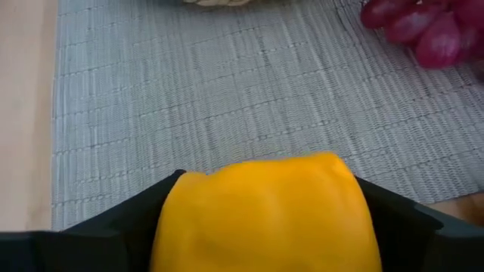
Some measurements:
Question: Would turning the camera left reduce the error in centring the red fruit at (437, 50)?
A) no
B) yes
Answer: A

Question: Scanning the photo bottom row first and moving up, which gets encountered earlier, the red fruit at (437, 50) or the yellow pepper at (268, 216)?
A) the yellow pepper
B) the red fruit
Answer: A

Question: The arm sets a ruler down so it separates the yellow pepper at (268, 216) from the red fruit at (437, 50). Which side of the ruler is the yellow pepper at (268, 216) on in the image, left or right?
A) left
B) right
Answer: A

